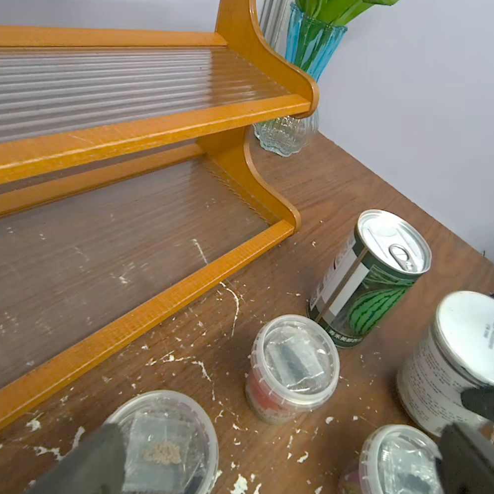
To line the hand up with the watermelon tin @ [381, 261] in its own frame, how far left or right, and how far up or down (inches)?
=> 3 inches right / 2 inches down.
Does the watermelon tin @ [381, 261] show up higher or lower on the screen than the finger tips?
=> Higher.
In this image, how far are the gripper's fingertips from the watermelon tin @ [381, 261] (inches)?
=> Roughly 8 inches.
